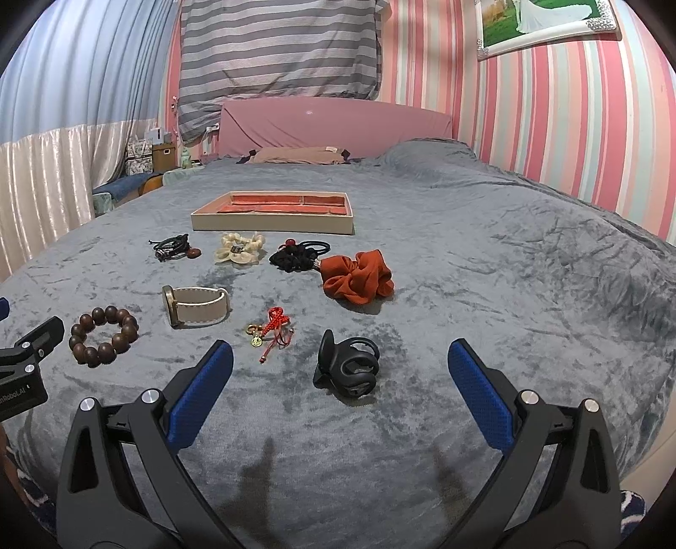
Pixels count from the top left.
Which one is closer to the lens, the black hair clip or the red knotted charm, in this image? Reply in plain English.

The black hair clip is closer.

Planning a pinch grasp on the black hair clip: how wide is it? Reply in plain English.

45 mm or so.

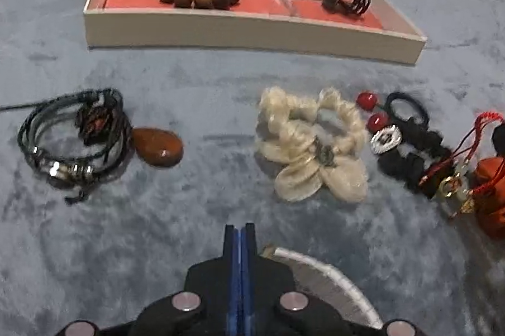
Which one is closer to the lens, the amber pendant or the cream tray, in this image? Reply in plain English.

The amber pendant is closer.

Planning a pinch grasp on the amber pendant: how wide is it? Reply in plain English.

30 mm or so.

